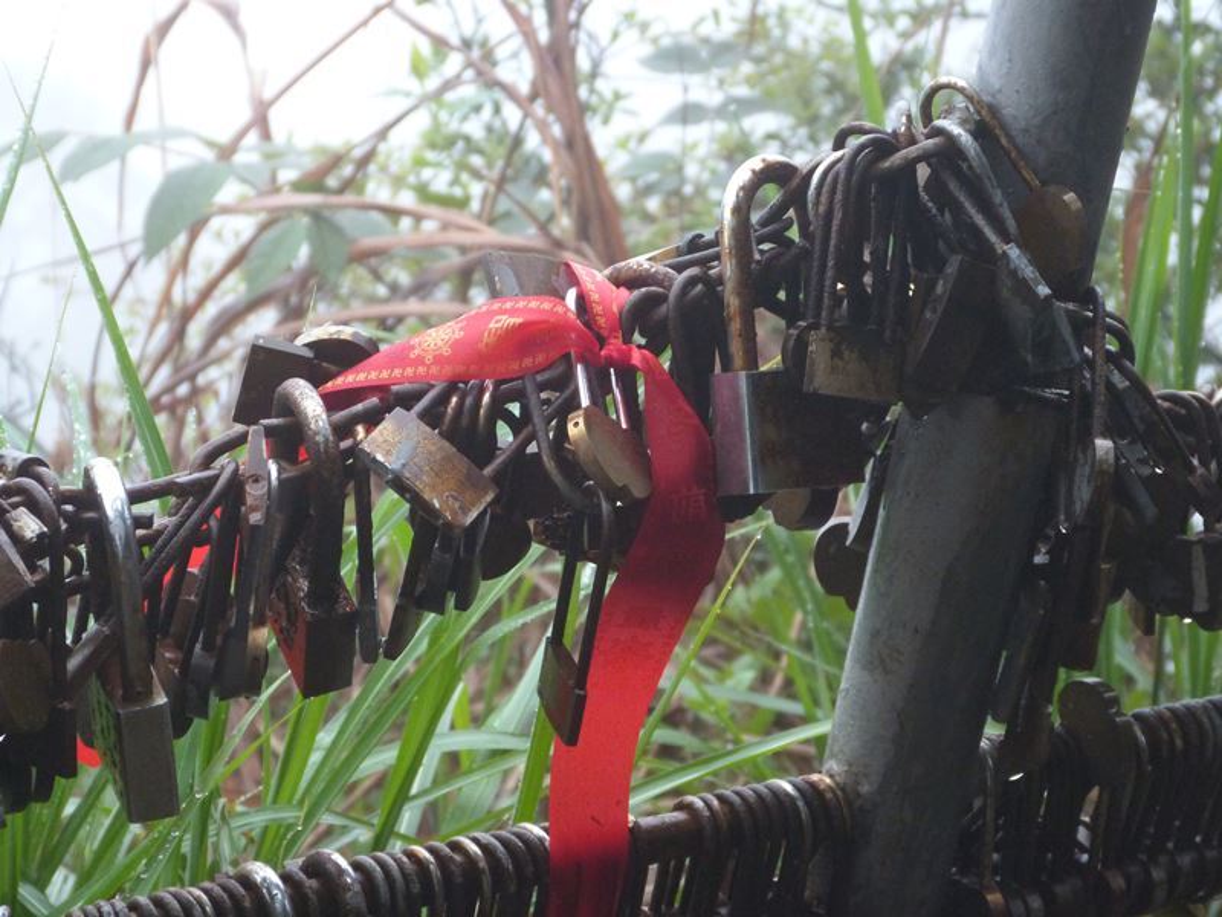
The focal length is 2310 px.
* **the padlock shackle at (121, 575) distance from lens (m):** 0.53
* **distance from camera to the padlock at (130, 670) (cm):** 53
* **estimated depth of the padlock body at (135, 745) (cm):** 53
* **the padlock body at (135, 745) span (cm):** 4
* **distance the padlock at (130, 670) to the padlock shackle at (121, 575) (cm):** 2
